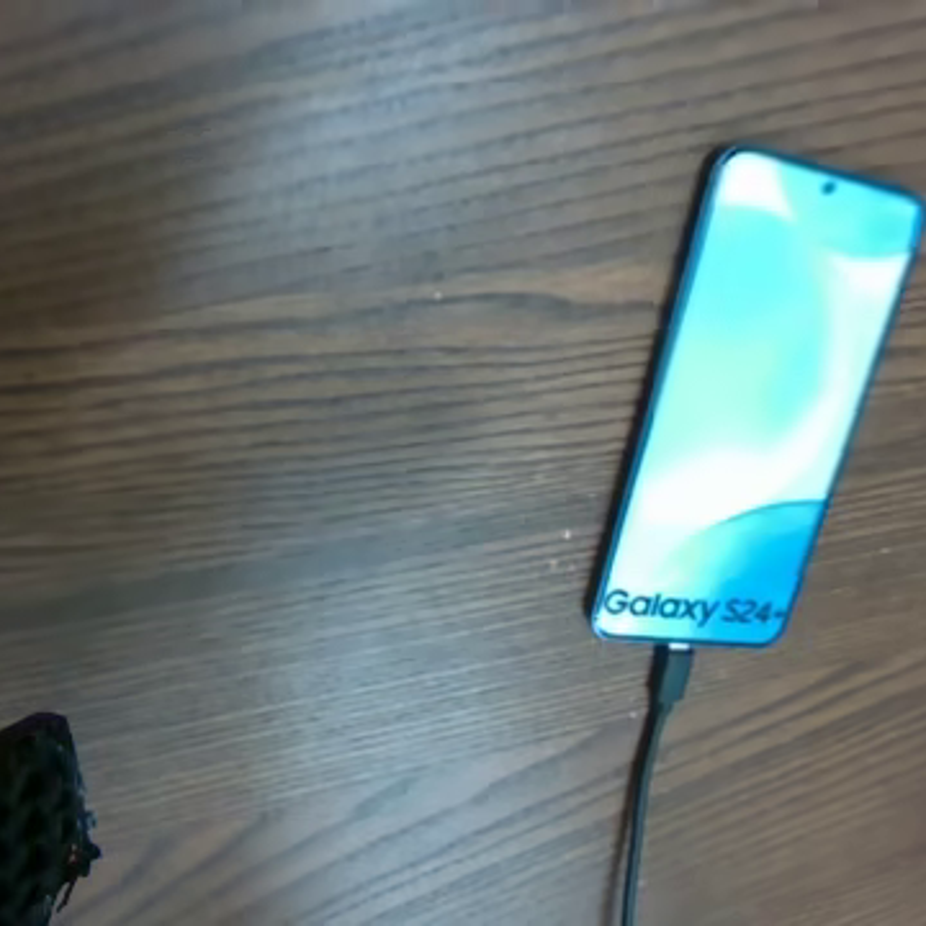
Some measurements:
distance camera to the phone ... 0.247 metres
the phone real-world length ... 0.156 metres
